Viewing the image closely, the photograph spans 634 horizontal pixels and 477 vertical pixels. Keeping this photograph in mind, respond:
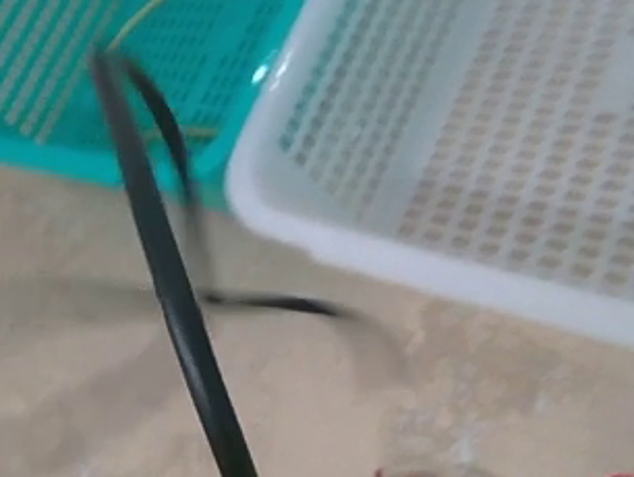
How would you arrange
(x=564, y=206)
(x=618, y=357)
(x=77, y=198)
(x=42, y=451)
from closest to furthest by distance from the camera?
(x=618, y=357)
(x=564, y=206)
(x=42, y=451)
(x=77, y=198)

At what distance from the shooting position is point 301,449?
42.3 centimetres

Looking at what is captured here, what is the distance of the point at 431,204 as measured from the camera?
0.455m

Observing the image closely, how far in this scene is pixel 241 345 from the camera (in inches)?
18.34

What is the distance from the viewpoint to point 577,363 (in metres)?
0.392

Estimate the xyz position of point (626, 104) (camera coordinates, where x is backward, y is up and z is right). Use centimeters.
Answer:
(-43.9, 6.9, 16.1)

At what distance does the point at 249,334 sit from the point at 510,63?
21.5cm

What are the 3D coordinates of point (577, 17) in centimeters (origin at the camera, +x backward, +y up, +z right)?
(-47.6, 12.4, 14.6)

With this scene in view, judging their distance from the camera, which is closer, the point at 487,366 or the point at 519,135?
the point at 487,366

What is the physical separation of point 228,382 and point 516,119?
0.710 feet

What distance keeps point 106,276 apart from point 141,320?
0.047m

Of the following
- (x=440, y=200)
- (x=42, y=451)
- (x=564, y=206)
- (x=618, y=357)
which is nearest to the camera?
(x=618, y=357)

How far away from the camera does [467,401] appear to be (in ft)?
1.322

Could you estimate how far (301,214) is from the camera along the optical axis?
394 millimetres

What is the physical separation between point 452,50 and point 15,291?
329 millimetres

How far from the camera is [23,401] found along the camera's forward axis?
1.659 feet

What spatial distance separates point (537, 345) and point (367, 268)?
115 millimetres

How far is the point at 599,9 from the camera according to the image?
1.553 ft

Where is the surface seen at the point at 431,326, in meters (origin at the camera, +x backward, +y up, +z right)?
(-0.428, -0.046, 0.059)

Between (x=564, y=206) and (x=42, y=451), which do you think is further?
(x=42, y=451)

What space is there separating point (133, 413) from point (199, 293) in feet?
0.269

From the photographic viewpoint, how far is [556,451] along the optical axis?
377 mm
